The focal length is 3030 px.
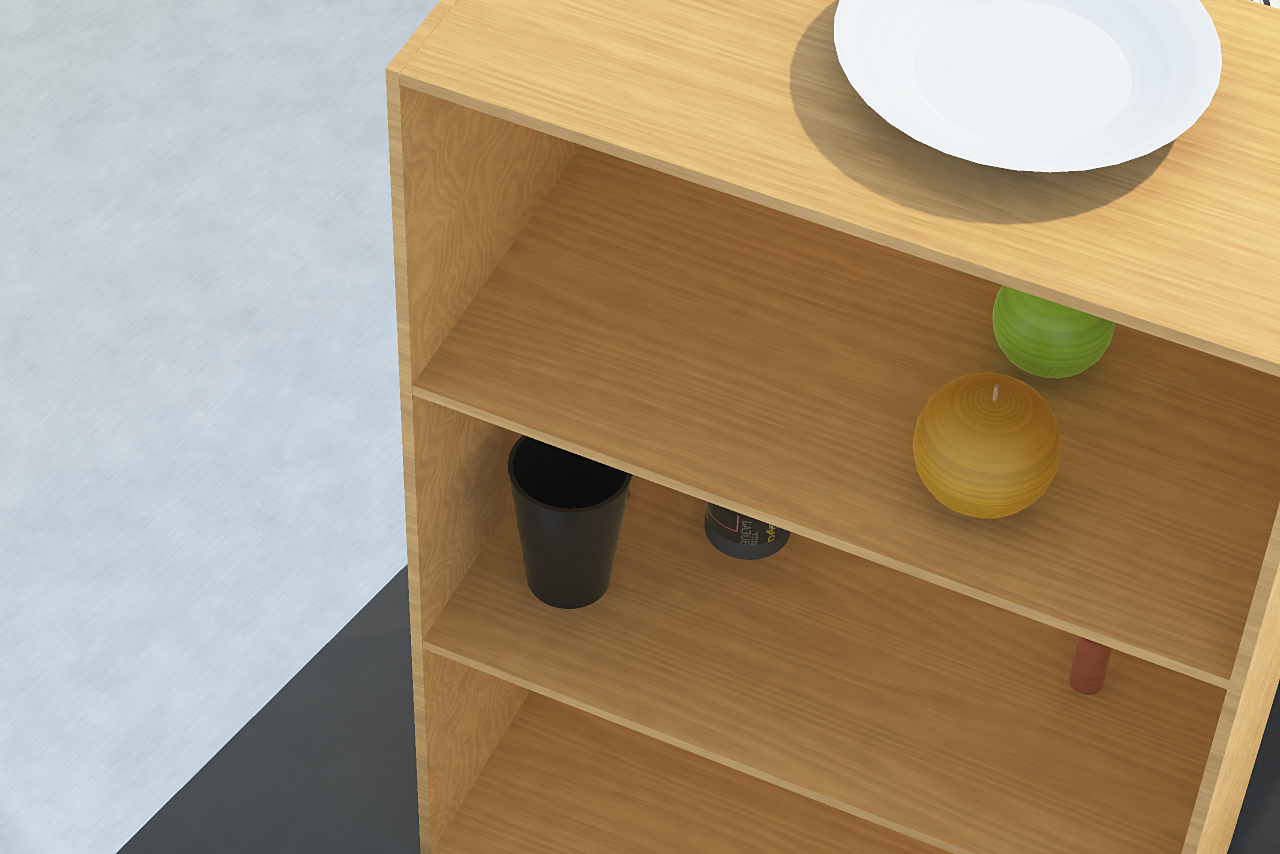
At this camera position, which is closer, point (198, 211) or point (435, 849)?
point (435, 849)

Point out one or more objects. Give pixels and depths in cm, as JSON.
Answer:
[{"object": "cup", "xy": [562, 536], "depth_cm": 183.1}]

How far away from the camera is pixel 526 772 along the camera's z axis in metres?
2.093

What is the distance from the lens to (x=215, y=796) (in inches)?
81.94

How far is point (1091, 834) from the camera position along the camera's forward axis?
70.50 inches

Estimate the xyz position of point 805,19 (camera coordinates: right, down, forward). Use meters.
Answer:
(0.086, -0.212, 1.572)

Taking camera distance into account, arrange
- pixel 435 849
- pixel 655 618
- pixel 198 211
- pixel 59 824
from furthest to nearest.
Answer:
pixel 198 211 > pixel 59 824 > pixel 435 849 > pixel 655 618

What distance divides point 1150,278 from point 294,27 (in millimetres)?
2571

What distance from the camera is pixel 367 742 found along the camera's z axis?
211.6cm

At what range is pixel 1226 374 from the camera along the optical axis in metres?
1.728

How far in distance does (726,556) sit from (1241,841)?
439 mm

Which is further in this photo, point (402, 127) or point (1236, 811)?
point (1236, 811)

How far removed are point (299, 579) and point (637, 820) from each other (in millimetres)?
1260

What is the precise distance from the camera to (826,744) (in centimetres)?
183.0

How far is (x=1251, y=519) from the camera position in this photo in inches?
65.14

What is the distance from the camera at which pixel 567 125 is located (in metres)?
1.511

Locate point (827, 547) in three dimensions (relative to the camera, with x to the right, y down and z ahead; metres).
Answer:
(0.120, 0.077, 1.935)

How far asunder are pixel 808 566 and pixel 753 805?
0.233m
